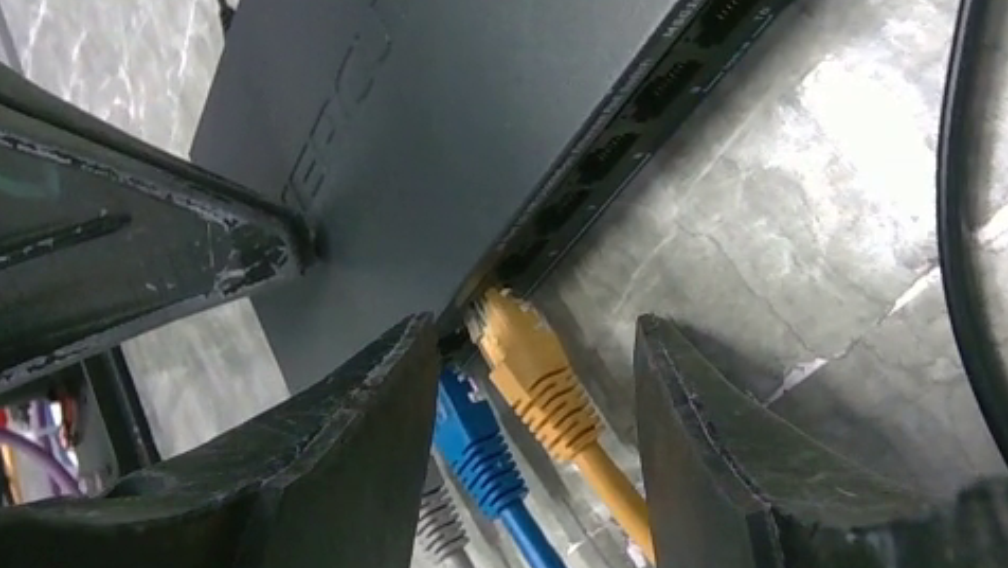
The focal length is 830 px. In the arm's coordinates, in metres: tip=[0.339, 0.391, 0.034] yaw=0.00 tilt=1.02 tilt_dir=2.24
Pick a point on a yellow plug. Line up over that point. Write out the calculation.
Yellow plug: at (534, 378)
Where the gripper would land: (566, 330)
Error right in the image ≈ -0.001 m
Error up in the image ≈ -0.008 m
Image right, in the arm's axes = (cos(yaw), sin(yaw)) = (cos(0.00), sin(0.00)) = (1.000, 0.000)
Image up, in the arm's axes = (-sin(yaw), cos(yaw)) = (0.000, 1.000)
Move = error right × image right + error up × image up = -0.001 × (1.000, 0.000) + (-0.008) × (0.000, 1.000) = (-0.001, -0.008) m
Goal = tip + move = (0.339, 0.391) + (-0.001, -0.008) = (0.338, 0.383) m
Distance to move = √((-0.001)² + (-0.008)²) = 0.008 m
Lined up before moving (within 0.02 m)? 0.008 < 0.02, so yes
